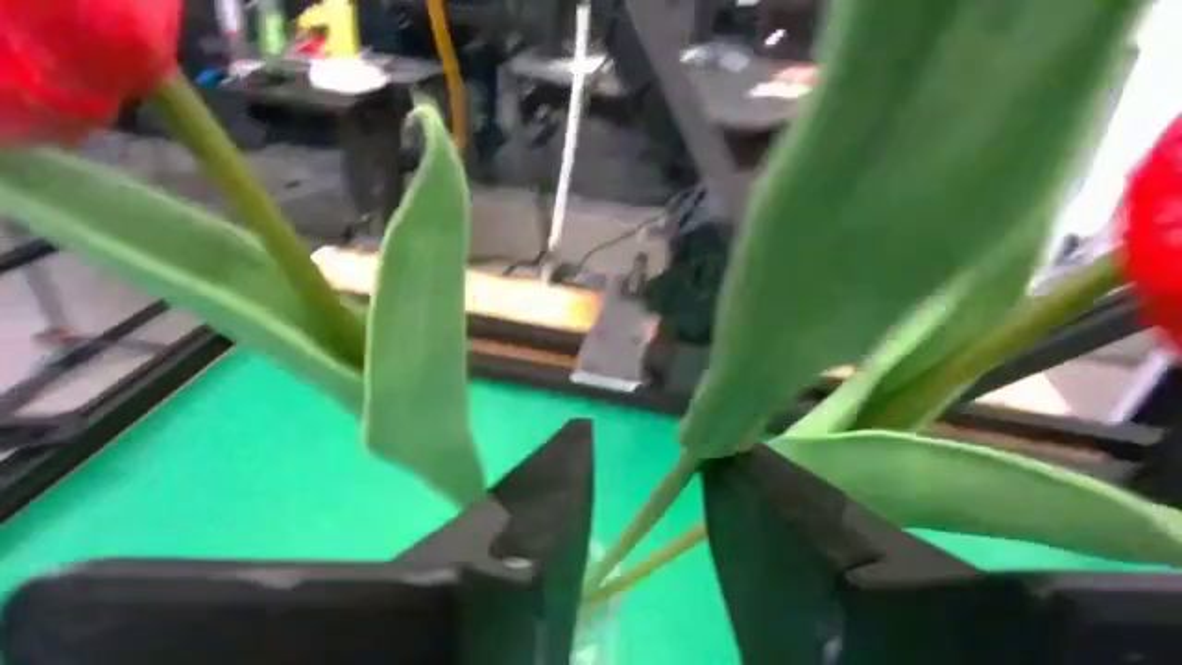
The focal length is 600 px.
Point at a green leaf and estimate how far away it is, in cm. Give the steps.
Location: (150, 237)
Endpoints: (167, 300), (214, 216)
Apparent size = sqrt((214 - 167)^2 + (300 - 216)^2) = 96 px
Actual size: about 1.1 cm
Depth = focal length * actual size / apparent size = 600 * 1.1 / 96 = 6.9 cm
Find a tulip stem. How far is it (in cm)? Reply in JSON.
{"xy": [178, 104], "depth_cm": 5.8}
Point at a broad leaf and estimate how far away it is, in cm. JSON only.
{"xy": [946, 486], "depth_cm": 9.5}
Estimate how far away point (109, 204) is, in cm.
6.3
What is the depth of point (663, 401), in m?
0.456
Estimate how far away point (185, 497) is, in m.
0.350
